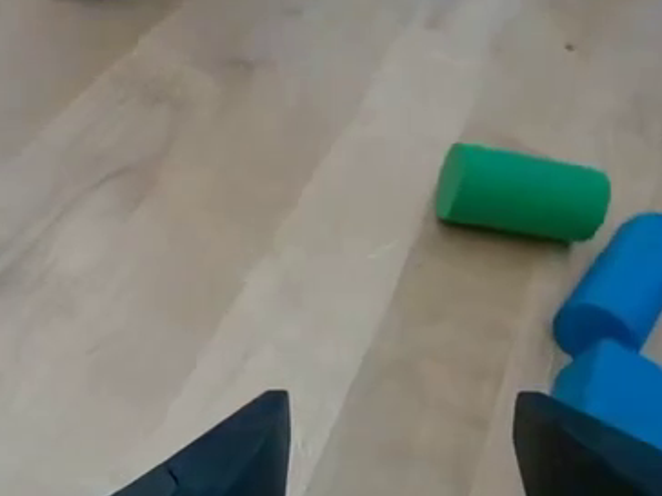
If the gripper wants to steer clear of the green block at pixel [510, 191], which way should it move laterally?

left

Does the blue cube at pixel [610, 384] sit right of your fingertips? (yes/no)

yes

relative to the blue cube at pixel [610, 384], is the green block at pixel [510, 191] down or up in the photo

up

